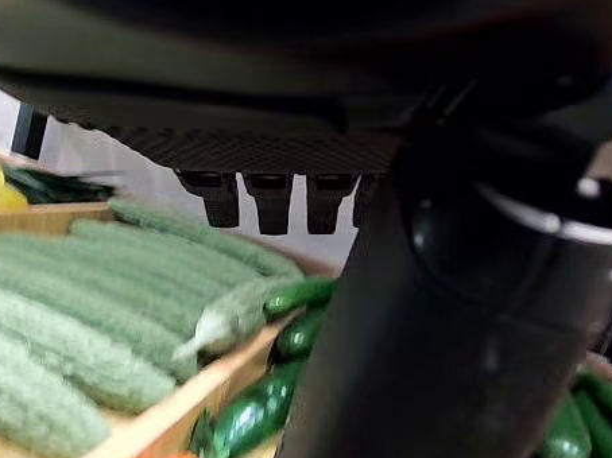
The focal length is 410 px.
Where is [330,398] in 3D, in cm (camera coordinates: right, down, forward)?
(0.4, 2.6, 6.1)

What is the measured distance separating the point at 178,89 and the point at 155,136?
0.065 ft

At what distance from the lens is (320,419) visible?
0.063 meters

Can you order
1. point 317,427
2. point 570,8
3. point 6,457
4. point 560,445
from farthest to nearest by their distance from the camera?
point 560,445
point 6,457
point 317,427
point 570,8

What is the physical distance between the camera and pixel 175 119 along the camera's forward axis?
6.2cm

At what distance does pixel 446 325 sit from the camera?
0.158ft

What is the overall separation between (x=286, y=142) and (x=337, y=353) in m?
0.036

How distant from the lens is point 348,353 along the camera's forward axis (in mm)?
59

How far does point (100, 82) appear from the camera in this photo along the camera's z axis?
0.174 ft

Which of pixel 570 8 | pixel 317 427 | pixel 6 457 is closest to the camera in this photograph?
pixel 570 8

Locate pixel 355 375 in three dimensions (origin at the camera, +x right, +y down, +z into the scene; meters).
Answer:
(0.007, 0.021, 0.057)

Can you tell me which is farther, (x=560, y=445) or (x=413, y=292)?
(x=560, y=445)

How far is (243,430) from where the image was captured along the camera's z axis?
257 millimetres

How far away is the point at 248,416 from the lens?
0.266 m

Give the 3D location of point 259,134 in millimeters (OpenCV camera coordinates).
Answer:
(-7, -15, 66)

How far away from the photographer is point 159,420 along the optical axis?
220mm

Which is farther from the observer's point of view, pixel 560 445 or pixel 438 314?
pixel 560 445

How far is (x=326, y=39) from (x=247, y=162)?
0.043 metres

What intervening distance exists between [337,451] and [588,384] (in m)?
0.447

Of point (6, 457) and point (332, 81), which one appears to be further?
point (6, 457)

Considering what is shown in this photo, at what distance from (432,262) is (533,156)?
0.017 meters

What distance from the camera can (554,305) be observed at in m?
0.045

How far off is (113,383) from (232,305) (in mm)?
99
